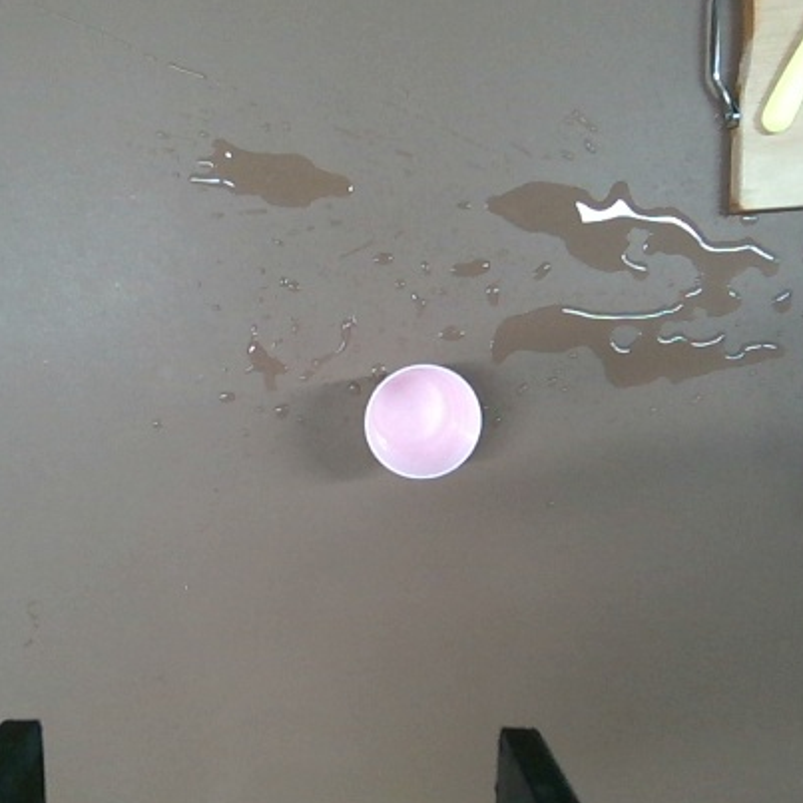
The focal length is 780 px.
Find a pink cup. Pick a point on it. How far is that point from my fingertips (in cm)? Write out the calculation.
Where the fingertips would meet: pixel (272, 770), depth ≈ 16.4 cm
Pink cup: pixel (423, 419), depth ≈ 58.7 cm
Ahead = object depth - fingertip depth = 58.7 - 16.4 = 42.3 cm
Right of the fingertips ≈ 8.8 cm
Down from the fingertips ≈ -10.7 cm
Distance = sqrt(ahead^2 + right^2 + down^2) = sqrt(42.3^2 + 8.8^2 + (-10.7)^2) = 44.5 cm
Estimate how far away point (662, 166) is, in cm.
55.8
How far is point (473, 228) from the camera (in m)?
0.57
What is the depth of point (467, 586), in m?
0.63
